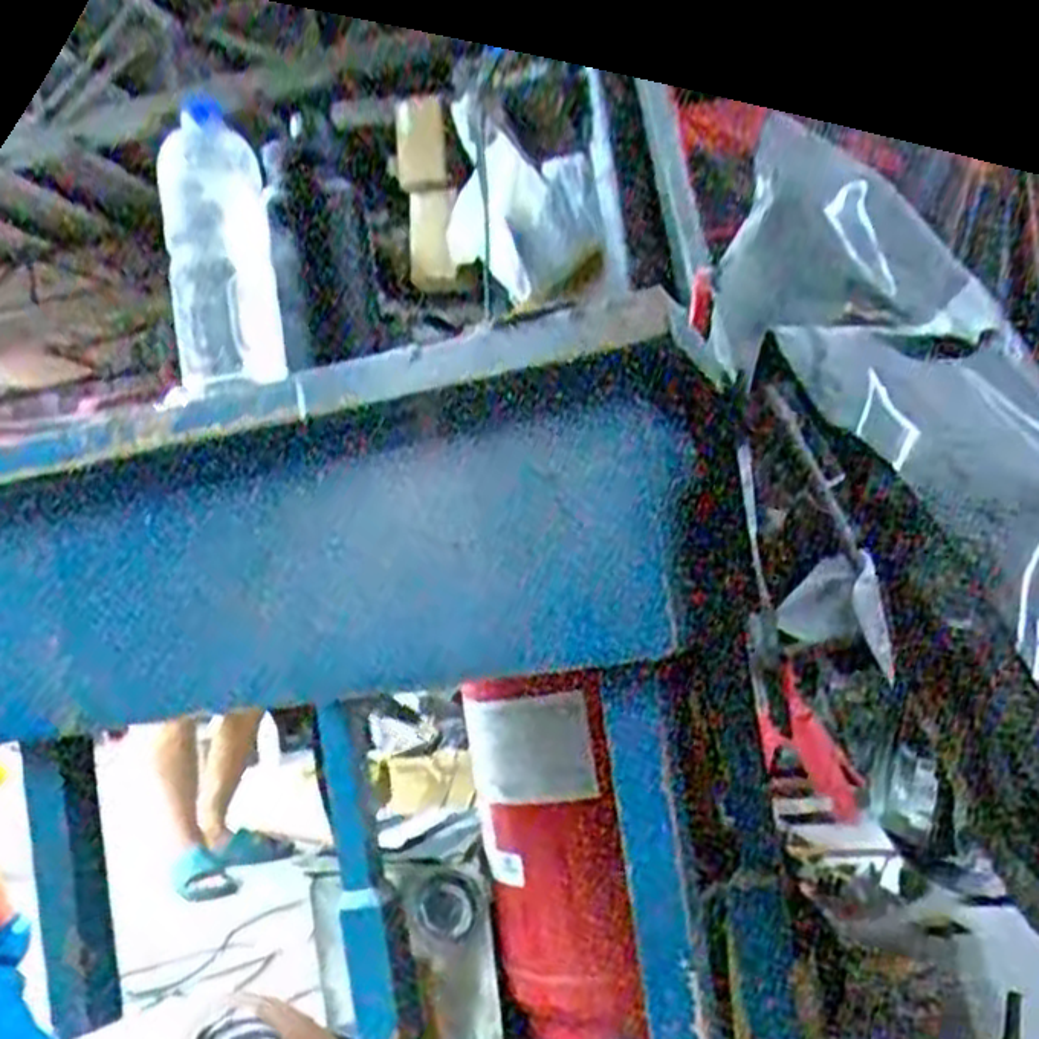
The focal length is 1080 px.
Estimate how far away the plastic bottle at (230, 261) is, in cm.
85.1
